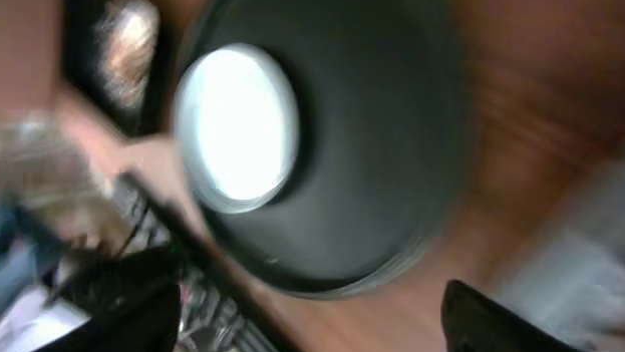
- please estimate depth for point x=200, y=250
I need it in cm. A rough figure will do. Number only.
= 45
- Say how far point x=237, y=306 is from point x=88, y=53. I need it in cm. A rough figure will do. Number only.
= 52
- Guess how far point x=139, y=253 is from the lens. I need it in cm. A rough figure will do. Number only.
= 40
